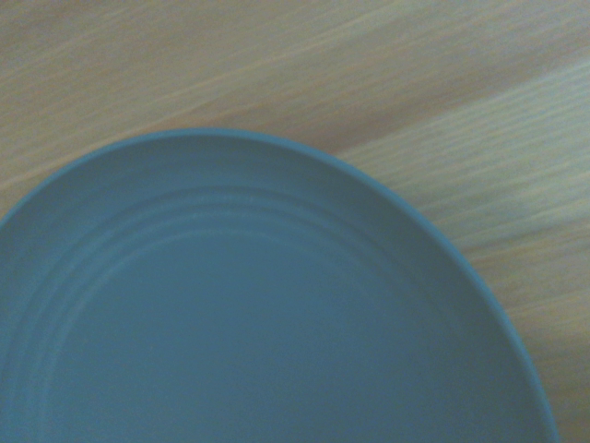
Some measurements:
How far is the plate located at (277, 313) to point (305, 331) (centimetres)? 1.1 cm
